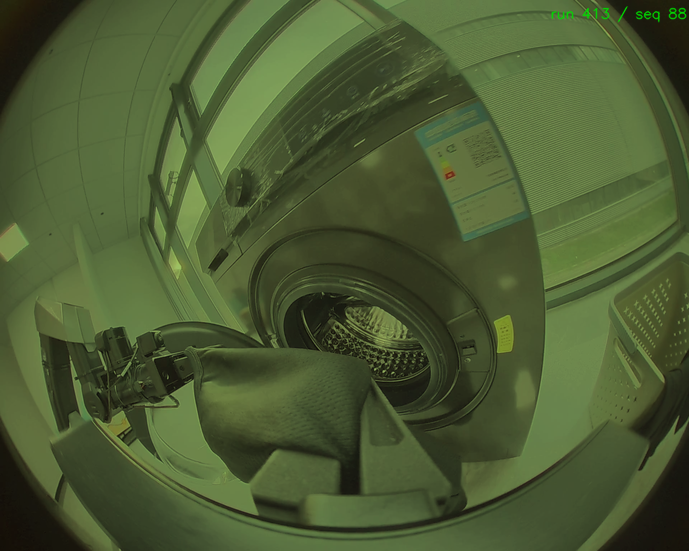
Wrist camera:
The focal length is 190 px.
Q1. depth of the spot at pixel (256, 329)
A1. 15.9 inches

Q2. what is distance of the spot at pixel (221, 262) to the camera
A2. 14.1 inches

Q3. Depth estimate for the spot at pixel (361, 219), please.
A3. 7.6 inches

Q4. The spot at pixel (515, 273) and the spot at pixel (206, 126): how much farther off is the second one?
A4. 35.7 inches

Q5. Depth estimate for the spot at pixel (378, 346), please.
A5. 21.3 inches

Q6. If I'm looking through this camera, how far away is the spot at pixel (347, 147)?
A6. 6.4 inches

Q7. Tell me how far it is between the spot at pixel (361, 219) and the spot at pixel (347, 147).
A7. 2.9 inches

